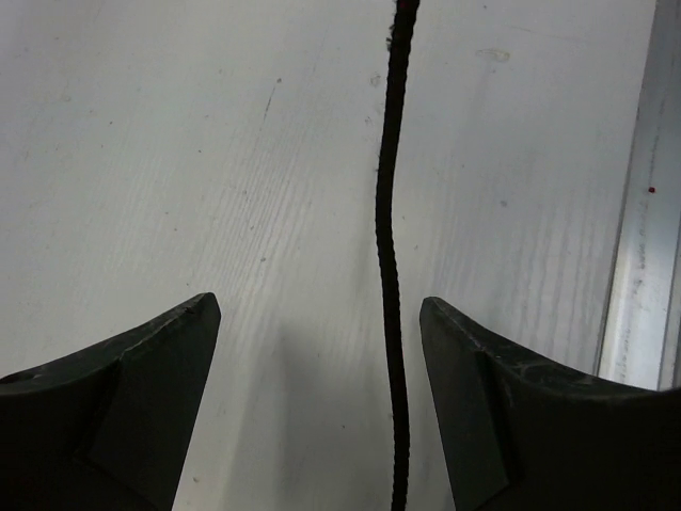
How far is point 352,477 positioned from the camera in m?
0.16

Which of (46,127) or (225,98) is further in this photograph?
(46,127)

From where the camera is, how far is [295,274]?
7.11 inches

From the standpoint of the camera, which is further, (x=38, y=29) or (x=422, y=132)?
(x=38, y=29)

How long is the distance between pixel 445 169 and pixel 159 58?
0.17 meters

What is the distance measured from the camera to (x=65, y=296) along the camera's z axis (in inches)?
8.14

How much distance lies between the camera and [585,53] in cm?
17.4

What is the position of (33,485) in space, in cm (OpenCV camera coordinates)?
(-4.7, 3.6, 6.3)

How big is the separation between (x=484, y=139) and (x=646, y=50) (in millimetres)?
71

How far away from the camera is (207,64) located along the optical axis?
0.722 feet

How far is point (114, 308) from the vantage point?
0.20 metres

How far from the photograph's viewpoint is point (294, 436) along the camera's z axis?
16.4cm

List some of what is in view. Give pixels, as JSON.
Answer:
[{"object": "cable", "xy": [385, 267]}]

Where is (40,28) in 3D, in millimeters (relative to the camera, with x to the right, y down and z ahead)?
(-190, -144, 260)

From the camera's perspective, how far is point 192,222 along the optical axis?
199 mm

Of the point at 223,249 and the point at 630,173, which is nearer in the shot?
the point at 630,173

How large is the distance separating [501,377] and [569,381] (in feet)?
0.04

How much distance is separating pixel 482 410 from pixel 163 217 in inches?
6.81
